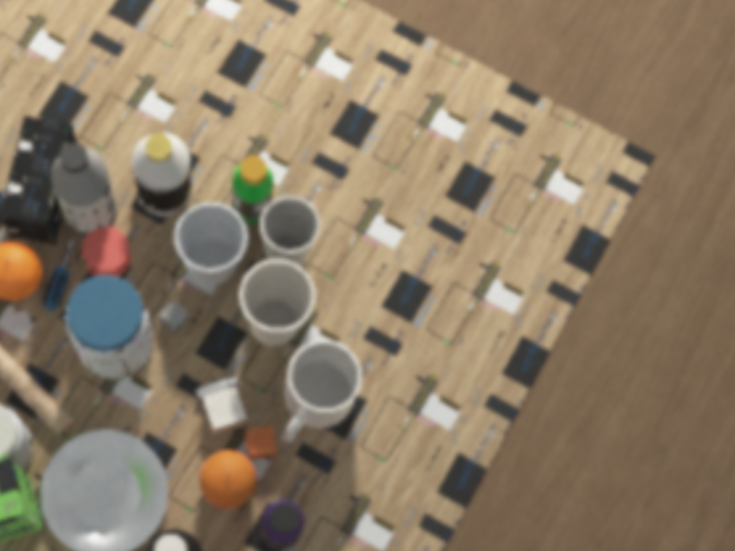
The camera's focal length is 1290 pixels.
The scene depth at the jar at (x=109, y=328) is 1.36 m.
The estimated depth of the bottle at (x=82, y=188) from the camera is 1.40 m.
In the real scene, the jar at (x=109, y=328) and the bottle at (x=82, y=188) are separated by 0.16 m, point to point.
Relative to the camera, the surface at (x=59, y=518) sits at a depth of 1.42 m.
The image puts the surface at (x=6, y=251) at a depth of 1.45 m.
